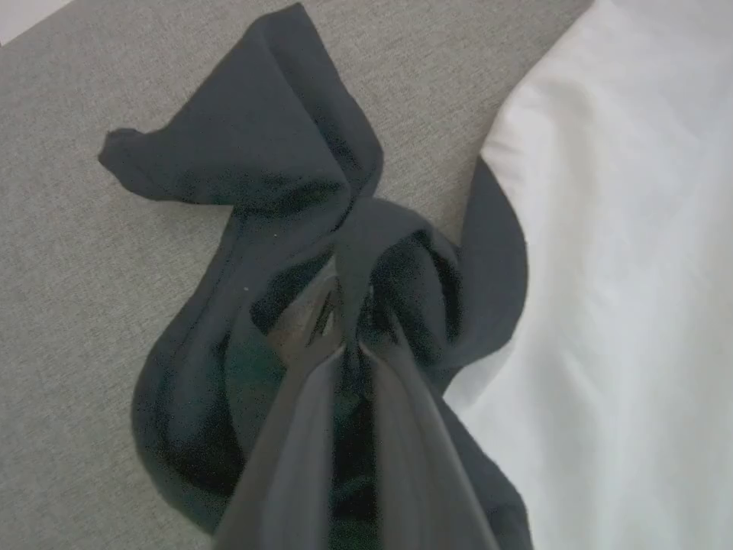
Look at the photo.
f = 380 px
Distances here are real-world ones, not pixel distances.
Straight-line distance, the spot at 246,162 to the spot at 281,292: 2.1 inches.
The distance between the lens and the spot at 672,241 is 6.1 inches.
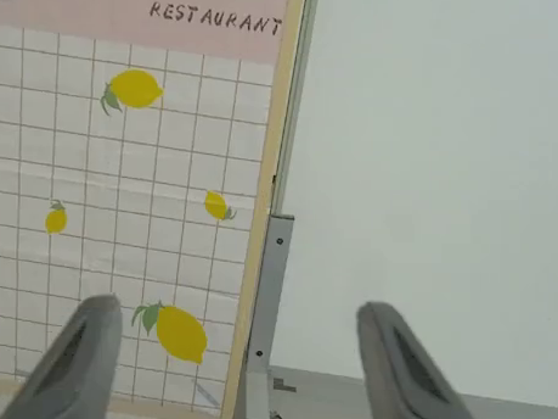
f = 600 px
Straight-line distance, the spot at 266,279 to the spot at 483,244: 15.6 inches.
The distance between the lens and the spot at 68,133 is 33.6 inches.
